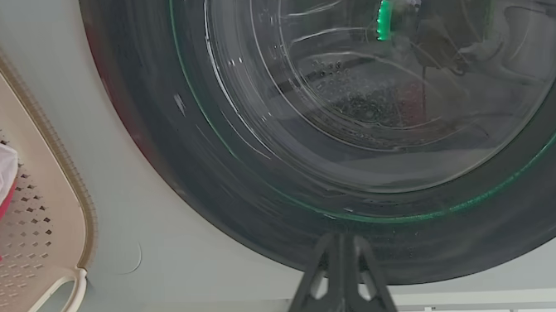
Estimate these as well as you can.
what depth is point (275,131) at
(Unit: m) 0.430m
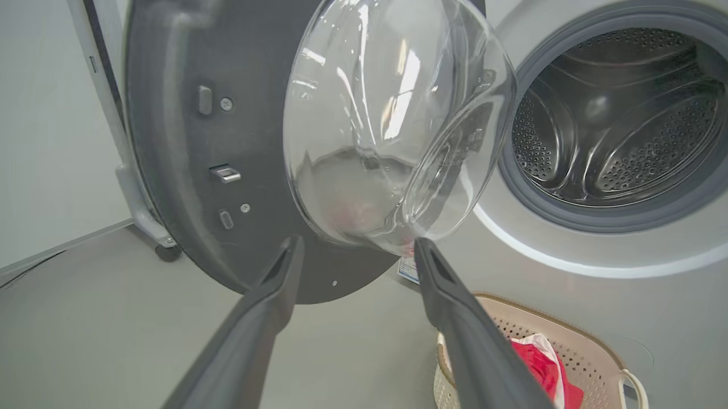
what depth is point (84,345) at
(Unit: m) 0.413m
